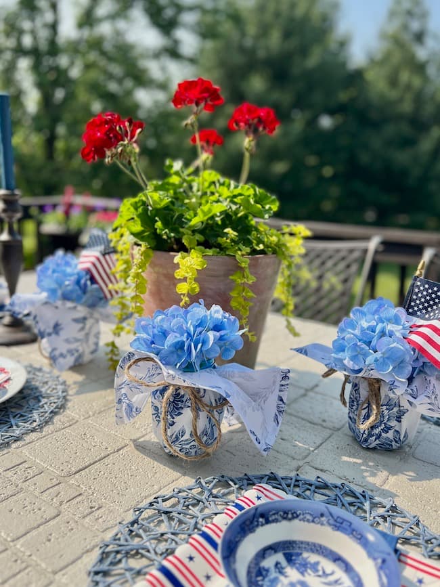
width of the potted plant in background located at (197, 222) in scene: 27.7 cm.
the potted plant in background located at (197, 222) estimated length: 47.5 cm.
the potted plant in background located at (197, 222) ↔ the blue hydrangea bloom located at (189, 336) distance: 26.3 cm.
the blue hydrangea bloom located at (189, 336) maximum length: 15.3 cm.
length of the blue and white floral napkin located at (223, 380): 25.6 cm.
